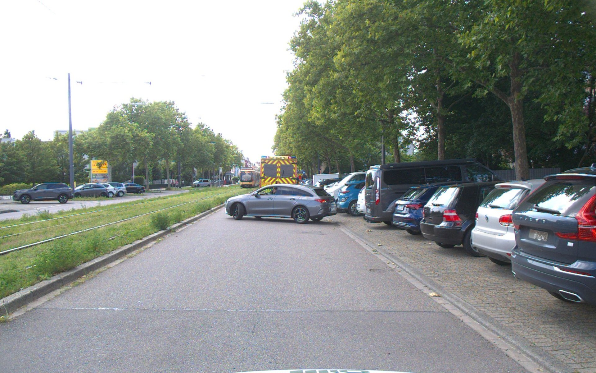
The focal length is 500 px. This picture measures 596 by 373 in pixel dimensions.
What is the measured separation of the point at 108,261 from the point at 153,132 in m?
65.0

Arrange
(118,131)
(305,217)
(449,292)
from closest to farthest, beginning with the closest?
(449,292), (305,217), (118,131)

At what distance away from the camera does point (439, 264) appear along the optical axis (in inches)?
363

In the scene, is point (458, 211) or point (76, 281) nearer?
point (76, 281)

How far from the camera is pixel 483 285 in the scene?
7.45 m

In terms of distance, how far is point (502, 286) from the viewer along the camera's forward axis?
7.35 meters

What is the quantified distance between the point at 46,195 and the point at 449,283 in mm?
38689

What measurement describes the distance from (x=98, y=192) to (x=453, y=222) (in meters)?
46.5

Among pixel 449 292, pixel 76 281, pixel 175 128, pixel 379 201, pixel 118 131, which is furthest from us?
pixel 175 128

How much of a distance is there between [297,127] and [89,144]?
75.2 feet

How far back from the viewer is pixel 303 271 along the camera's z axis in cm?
878

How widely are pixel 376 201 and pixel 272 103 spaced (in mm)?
32712

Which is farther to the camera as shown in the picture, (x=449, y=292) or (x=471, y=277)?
(x=471, y=277)

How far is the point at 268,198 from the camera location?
19610mm

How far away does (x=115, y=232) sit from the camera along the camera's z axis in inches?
559

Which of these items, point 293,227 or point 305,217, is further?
point 305,217

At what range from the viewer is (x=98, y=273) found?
8.14 meters

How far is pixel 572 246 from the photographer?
197 inches

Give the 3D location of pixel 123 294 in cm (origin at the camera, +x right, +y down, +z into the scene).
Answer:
(-243, 143, 680)

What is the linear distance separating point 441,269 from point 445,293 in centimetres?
176

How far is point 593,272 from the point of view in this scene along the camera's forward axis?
4.82m

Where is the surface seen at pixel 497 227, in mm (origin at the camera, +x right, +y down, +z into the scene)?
(3131, 683, 8056)

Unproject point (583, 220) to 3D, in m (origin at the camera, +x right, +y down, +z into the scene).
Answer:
(2.74, 0.34, 4.88)
